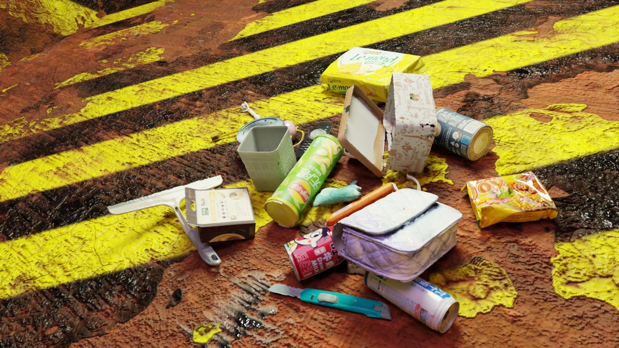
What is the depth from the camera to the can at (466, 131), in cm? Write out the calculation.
Edges: (436, 116), (492, 139)
Real size across the view ≈ 12.0 cm
Size in pixels = √((492 - 436)² + (139 - 116)²) = 61 px
Focal length ≈ 440 px
Distance = focal length · real size / size in pixels = 440 · 12.0 / 61 = 86.6 cm
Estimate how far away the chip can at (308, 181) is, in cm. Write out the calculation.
Edges: (337, 139), (274, 221)
Real size across the view ≈ 20.8 cm
Size in pixels = √((337 - 274)² + (221 - 139)²) = 103 px
Distance = focal length · real size / size in pixels = 440 · 20.8 / 103 = 88.9 cm
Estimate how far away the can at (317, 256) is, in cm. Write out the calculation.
Edges: (284, 247), (333, 227)
Real size across the view ≈ 8.7 cm
Size in pixels = √((333 - 284)² + (247 - 227)²) = 53 px
Distance = focal length · real size / size in pixels = 440 · 8.7 / 53 = 72.2 cm
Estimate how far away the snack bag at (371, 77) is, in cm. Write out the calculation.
Edges: (320, 79), (424, 63)
Real size across the view ≈ 27.4 cm
Size in pixels = √((424 - 320)² + (79 - 63)²) = 105 px
Distance = focal length · real size / size in pixels = 440 · 27.4 / 105 = 114.8 cm
